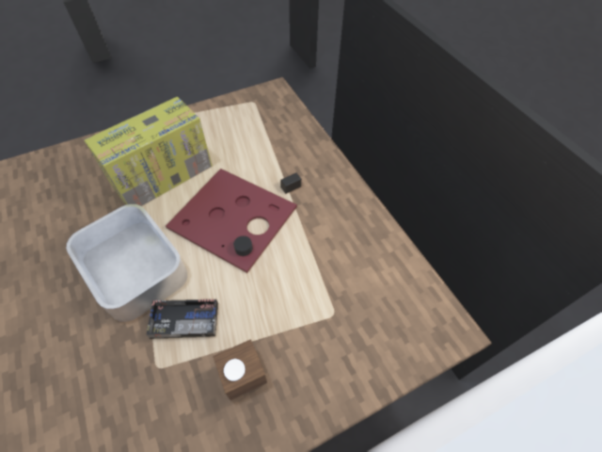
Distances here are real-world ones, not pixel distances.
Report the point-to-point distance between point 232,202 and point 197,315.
10 inches.
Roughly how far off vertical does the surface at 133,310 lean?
0°.
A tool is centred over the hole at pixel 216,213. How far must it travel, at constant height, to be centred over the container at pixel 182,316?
9 inches.
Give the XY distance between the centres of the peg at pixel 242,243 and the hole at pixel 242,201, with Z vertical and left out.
5 inches.
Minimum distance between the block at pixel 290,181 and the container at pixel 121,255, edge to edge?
11 inches.
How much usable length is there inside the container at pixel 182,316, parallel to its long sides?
4 inches.
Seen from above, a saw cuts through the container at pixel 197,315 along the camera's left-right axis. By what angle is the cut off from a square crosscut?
87°.
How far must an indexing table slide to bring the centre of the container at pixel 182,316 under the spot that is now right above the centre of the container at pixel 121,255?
6 inches.
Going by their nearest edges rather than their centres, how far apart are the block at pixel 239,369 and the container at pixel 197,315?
2 inches.
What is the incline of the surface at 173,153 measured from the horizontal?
90°.
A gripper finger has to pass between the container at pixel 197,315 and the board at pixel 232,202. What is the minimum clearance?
3 inches.
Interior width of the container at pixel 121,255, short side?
6 inches.
